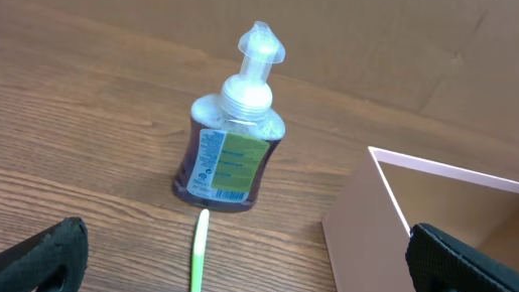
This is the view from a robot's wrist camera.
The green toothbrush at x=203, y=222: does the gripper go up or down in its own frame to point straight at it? down
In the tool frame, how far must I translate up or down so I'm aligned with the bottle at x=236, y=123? down by 4.4 centimeters
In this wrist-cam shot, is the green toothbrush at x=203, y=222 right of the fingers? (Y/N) N
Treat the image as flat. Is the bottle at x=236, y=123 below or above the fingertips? above
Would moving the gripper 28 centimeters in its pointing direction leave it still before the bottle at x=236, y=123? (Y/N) N
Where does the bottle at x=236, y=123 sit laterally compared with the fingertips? left by 1.1 centimeters
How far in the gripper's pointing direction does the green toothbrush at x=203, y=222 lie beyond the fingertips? 14.5 centimeters
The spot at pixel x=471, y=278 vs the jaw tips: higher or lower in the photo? lower
